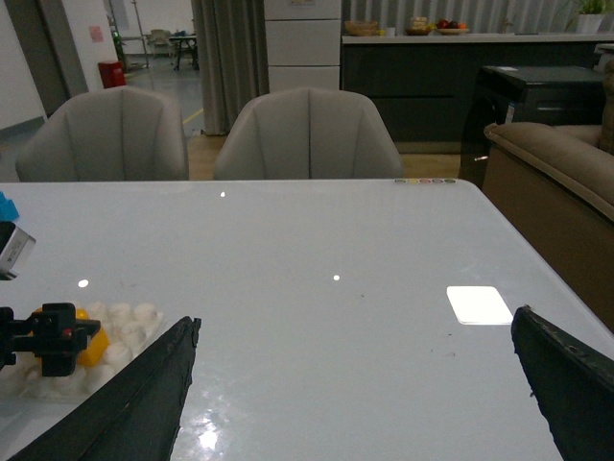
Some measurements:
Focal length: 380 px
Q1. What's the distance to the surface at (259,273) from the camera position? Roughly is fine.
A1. 0.58m

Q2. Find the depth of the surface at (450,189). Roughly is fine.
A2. 0.85m

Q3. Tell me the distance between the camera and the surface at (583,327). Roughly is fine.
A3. 0.48m

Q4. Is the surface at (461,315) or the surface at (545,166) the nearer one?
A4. the surface at (461,315)

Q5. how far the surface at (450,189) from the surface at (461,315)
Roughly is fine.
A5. 0.43m

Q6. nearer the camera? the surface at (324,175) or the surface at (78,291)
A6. the surface at (78,291)

